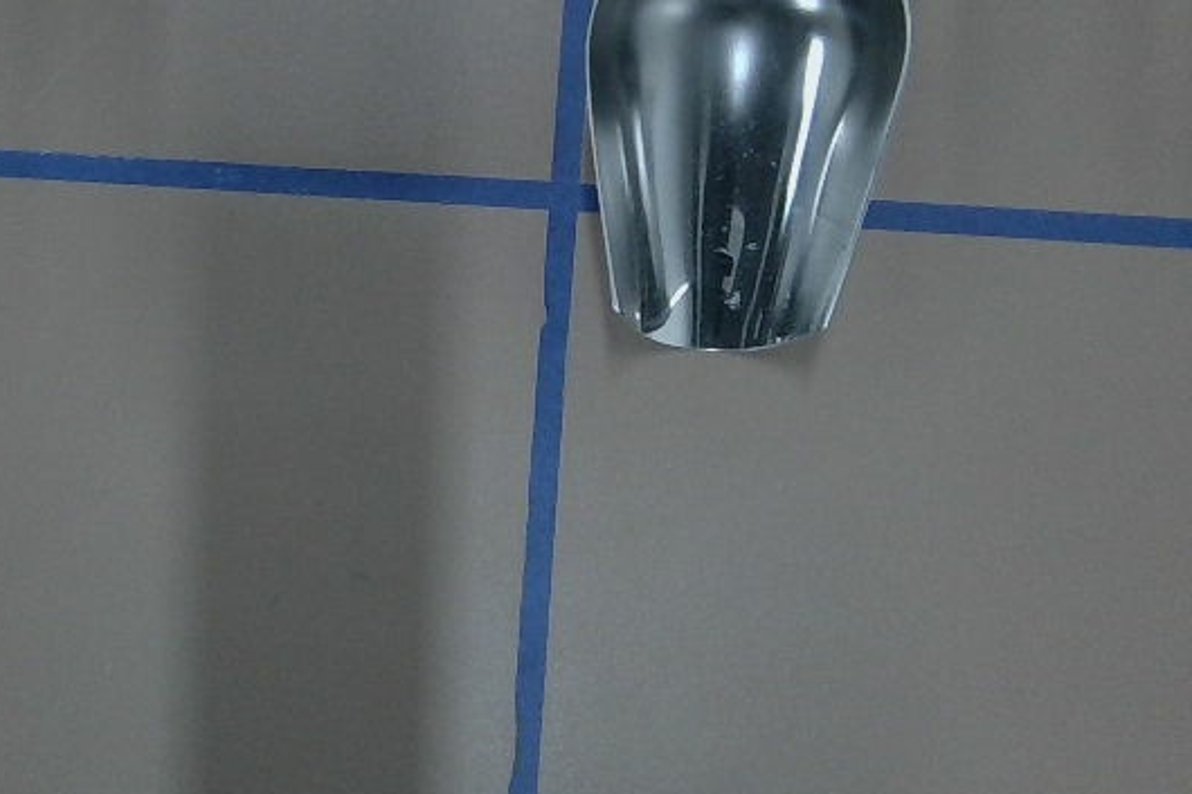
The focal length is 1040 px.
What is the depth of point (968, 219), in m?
0.352
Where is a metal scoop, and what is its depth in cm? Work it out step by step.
Location: (747, 136)
Edges: (590, 40), (909, 40)
Span in pixels = 909 - 590 = 319 px
True span ≈ 9.9 cm
Distance from the camera = focal length * true span / span in pixels = 1040 * 9.9 / 319 = 32.3 cm
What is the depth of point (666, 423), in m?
0.360
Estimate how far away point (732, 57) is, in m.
0.326
